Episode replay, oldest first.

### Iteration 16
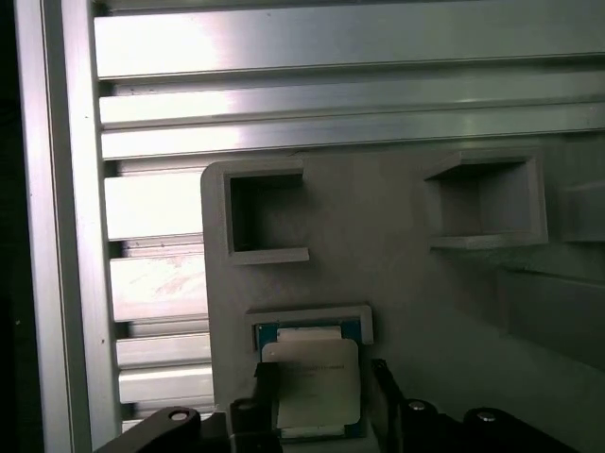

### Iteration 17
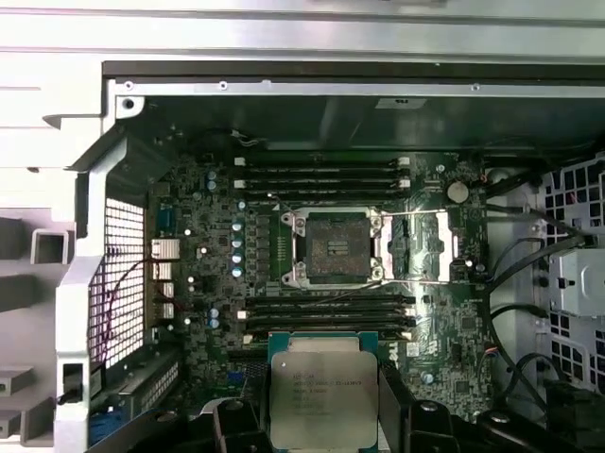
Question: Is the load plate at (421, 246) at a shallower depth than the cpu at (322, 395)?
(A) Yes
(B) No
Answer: B

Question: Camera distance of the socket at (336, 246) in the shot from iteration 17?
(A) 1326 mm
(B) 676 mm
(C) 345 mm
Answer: C

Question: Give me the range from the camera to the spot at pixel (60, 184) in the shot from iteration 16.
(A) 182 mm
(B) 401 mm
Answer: A

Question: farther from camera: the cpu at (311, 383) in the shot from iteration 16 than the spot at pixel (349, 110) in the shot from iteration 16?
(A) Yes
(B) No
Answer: B

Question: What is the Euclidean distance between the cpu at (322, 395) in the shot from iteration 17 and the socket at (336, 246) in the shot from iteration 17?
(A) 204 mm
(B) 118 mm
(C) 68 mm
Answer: A

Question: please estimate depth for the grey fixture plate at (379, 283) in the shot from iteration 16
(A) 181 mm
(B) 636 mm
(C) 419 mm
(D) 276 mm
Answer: A

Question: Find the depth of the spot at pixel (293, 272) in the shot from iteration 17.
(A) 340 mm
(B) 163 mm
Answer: A

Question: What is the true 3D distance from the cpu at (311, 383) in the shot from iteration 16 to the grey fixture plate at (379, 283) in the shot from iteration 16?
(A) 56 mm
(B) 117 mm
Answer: A

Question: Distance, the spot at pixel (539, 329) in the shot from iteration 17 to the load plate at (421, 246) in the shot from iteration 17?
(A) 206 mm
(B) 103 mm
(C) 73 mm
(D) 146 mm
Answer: D

